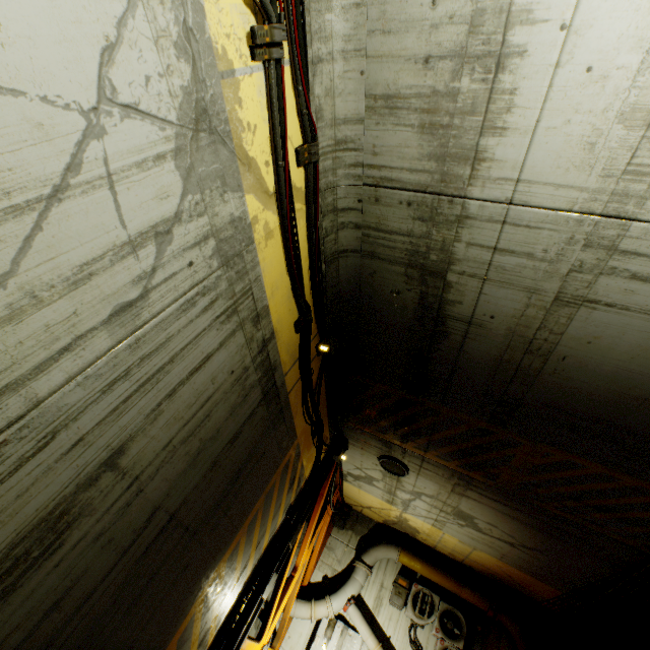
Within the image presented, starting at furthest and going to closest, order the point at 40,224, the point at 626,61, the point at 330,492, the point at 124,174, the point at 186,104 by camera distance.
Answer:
1. the point at 330,492
2. the point at 626,61
3. the point at 186,104
4. the point at 124,174
5. the point at 40,224

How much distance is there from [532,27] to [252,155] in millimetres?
2562

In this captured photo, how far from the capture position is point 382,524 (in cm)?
1191

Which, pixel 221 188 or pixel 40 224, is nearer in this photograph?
pixel 40 224

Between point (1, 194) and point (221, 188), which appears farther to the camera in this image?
point (221, 188)

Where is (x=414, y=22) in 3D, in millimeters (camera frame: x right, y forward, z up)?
(834, 3016, 2804)

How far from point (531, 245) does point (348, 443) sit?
23.0ft

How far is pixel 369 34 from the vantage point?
3225 mm

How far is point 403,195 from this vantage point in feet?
13.3

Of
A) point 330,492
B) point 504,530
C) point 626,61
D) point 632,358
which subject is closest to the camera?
point 626,61

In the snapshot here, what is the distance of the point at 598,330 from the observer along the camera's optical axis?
3969 mm

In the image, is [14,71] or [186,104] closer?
[14,71]

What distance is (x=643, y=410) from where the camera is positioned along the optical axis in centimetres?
435

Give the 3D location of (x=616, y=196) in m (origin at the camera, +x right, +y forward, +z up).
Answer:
(2.79, 3.11, 1.23)

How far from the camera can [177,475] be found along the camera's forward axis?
321 centimetres

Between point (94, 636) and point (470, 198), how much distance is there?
5.63 metres

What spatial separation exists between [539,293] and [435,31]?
3.01m

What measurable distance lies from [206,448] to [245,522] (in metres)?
2.19

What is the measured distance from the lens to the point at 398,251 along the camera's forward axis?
4.58m

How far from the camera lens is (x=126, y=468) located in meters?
2.62

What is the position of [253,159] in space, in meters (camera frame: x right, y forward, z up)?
(-0.64, 2.91, 1.48)

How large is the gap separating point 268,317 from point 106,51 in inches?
102

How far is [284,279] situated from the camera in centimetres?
396
